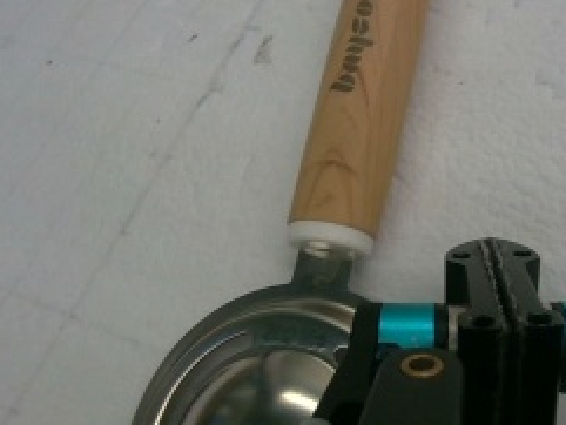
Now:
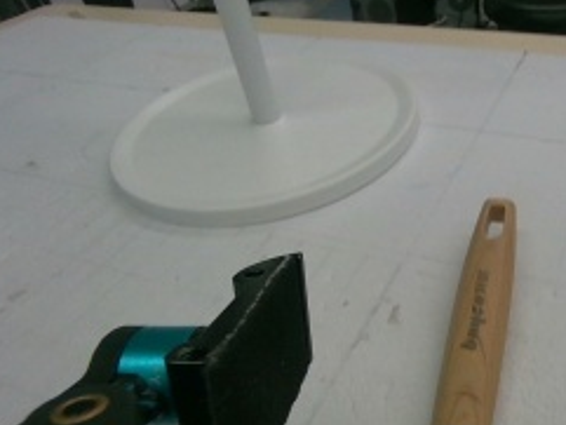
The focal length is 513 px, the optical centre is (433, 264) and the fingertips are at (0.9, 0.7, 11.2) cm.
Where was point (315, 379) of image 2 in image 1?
[144, 153]
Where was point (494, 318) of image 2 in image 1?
[388, 37]
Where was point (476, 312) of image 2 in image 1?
[358, 28]
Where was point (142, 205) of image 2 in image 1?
out of view
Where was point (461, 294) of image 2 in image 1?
[345, 4]
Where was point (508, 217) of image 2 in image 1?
out of view
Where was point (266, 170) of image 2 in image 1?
out of view
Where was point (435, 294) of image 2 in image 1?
[327, 13]
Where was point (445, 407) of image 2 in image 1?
[303, 186]
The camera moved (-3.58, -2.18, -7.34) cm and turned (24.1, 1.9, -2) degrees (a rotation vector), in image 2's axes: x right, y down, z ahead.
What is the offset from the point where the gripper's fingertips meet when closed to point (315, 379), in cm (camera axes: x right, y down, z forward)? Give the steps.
Match in image 1: (144, 153)
Lens distortion: small
Without the rotation = (144, 153) rotated by (-24.1, -1.9, 2) degrees = (123, 361)
Parallax in x = 123 - 315 = -192 px
Pixels from centre = 123 - 433 = -310 px
Depth = (focal length * move right - pixels from centre * move ahead) / parallax = (513 * (-3.58) - (-310) * (-7.34)) / (-192) = (-1836.54 - 2275.4) / (-192) = -4111.94 / (-192) = 21.4 cm
Right of the camera = (x - centre x) * depth / focal length = (315 - 433) * 21.4 / 513 = -4.9 cm
Down from the camera = (y - centre y) * depth / focal length = (379 - 264) * 21.4 / 513 = 4.8 cm
Offset = (right, down, depth) - fingertips = (-4.9, 4.8, 21.4) - (0.9, 0.7, 11.2) = (-5.8, 4.1, 10.2) cm
Is that point where the fingertips would close? no
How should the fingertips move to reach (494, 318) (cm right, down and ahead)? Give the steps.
Match in image 1: (388, 37)
Lens distortion: small
Without the rotation = (388, 37) rotated by (-24.1, -1.9, 2) degrees = (379, 264)
Parallax in x = 379 - 494 = -115 px
Pixels from centre = 379 - 433 = -54 px
Depth = (focal length * move right - pixels from centre * move ahead) / parallax = (513 * (-3.58) - (-54) * (-7.34)) / (-115) = (-1836.54 - 396.36) / (-115) = -2232.9 / (-115) = 19.4 cm
Right of the camera = (x - centre x) * depth / focal length = (494 - 433) * 19.4 / 513 = 2.3 cm
Down from the camera = (y - centre y) * depth / focal length = (318 - 264) * 19.4 / 513 = 2.0 cm
Offset = (right, down, depth) - fingertips = (2.3, 2.0, 19.4) - (0.9, 0.7, 11.2) = (1.4, 1.3, 8.2) cm
Is that point where the fingertips would close? no
